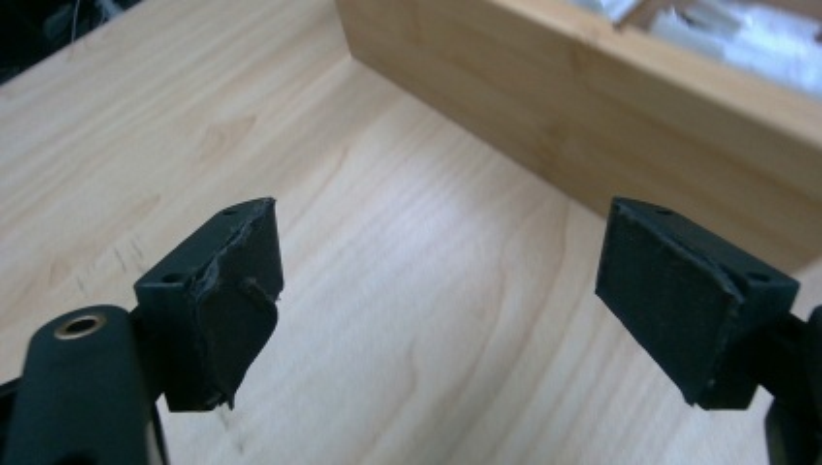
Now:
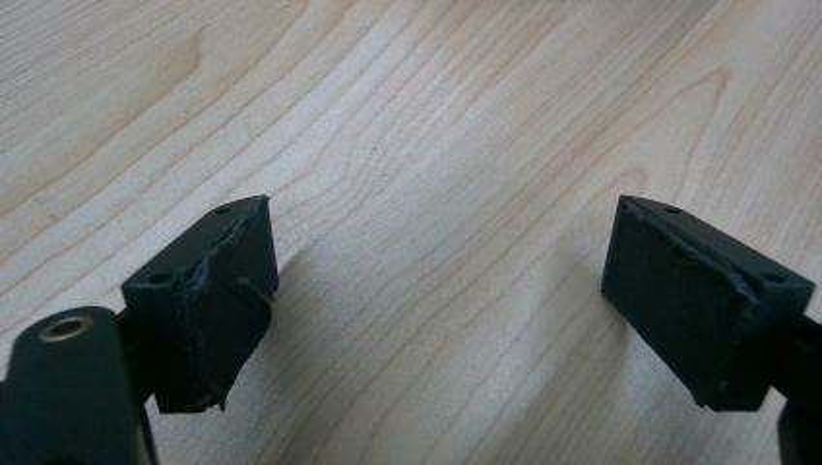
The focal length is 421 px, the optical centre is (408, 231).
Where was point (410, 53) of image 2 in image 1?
[599, 375]
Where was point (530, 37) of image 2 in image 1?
hidden
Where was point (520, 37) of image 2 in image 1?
hidden
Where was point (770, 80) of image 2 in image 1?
out of view
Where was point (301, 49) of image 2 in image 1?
[501, 368]
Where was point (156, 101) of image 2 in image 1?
[387, 425]
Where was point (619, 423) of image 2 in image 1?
out of view
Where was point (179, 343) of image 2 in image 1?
on the gripper
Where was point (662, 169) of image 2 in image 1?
out of view
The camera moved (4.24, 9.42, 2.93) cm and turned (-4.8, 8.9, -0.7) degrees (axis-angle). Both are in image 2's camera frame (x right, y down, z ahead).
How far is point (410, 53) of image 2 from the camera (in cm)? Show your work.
Match in image 1: (599, 375)
Lens distortion: small
With the camera's turn undone = (599, 375) rotated by (4.8, -8.9, 0.7) degrees = (520, 332)
Disparity in y = 332 - 53 = 279 px
Pixels from centre = 332 - 231 = 101 px
Depth = (focal length * move down - pixels from centre * move ahead) / disparity = (421 * 9.42 - 101 * 2.93) / 279 = (3965.82 - 295.93) / 279 = 3669.89 / 279 = 13.2 cm
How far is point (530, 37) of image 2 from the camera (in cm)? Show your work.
Match in image 1: hidden, so can't triangulate
Depth ~ 13.4 cm
